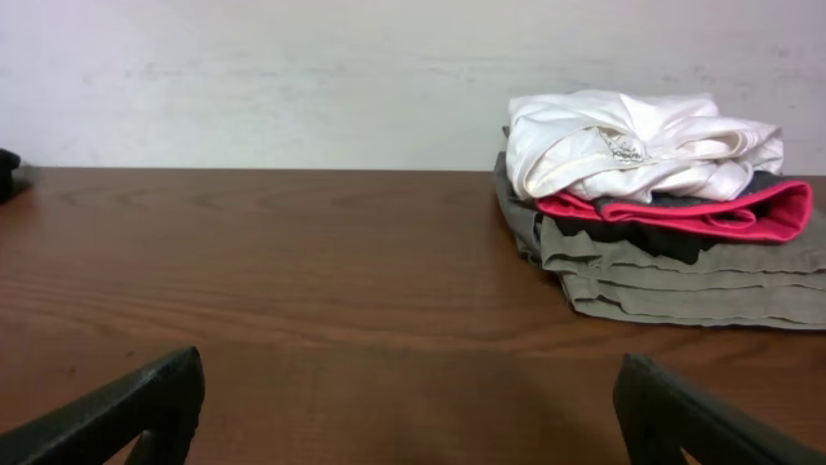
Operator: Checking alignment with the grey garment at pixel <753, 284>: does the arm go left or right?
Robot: Right.
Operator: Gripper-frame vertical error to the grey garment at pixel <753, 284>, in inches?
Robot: Down: 4.0 in.
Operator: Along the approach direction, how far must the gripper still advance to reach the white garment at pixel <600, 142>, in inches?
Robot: 11.4 in.
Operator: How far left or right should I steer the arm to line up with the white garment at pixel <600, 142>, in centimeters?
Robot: Right: 16.4 cm.
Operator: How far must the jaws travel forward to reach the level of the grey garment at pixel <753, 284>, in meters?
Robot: 0.206 m.
